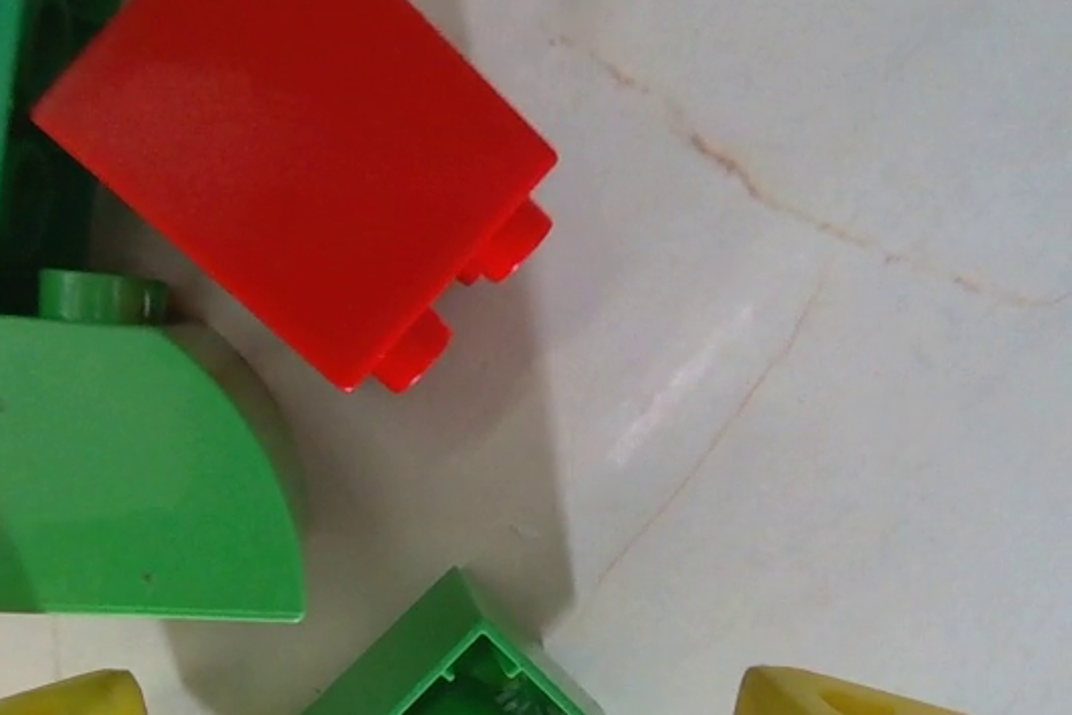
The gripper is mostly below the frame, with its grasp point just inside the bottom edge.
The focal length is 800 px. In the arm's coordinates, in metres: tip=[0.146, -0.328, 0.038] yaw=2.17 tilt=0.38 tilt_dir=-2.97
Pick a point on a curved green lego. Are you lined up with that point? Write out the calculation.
Curved green lego: at (132, 495)
Spot straight below the gripper: (436, 701)
Error right in the image ≈ -0.031 m
Error up in the image ≈ 0.029 m
Image right, in the arm's axes = (cos(yaw), sin(yaw)) = (cos(2.17), sin(2.17)) = (-0.564, 0.826)
Image up, in the arm's axes = (-sin(yaw), cos(yaw)) = (-0.826, -0.564)
Move = error right · image right + error up · image up = -0.031 · (-0.564, 0.826) + 0.029 · (-0.826, -0.564) = (-0.006, -0.042) m
Goal = tip + move = (0.146, -0.328) + (-0.006, -0.042) = (0.140, -0.370) m
Length of the move = √((-0.006)² + (-0.042)²) = 0.042 m
Lined up (within 0.02 m)? 0.042 ≥ 0.02, so no
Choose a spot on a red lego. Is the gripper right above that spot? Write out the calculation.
Red lego: at (271, 104)
Spot straight below the gripper: (436, 701)
Error right in the image ≈ -0.017 m
Error up in the image ≈ 0.066 m
Image right, in the arm's axes = (cos(yaw), sin(yaw)) = (cos(2.17), sin(2.17)) = (-0.564, 0.826)
Image up, in the arm's axes = (-sin(yaw), cos(yaw)) = (-0.826, -0.564)
Move = error right · image right + error up · image up = -0.017 · (-0.564, 0.826) + 0.066 · (-0.826, -0.564) = (-0.045, -0.051) m
Goal = tip + move = (0.146, -0.328) + (-0.045, -0.051) = (0.101, -0.379) m
Length of the move = √((-0.045)² + (-0.051)²) = 0.068 m
Lined up (within 0.02 m)? 0.068 ≥ 0.02, so no
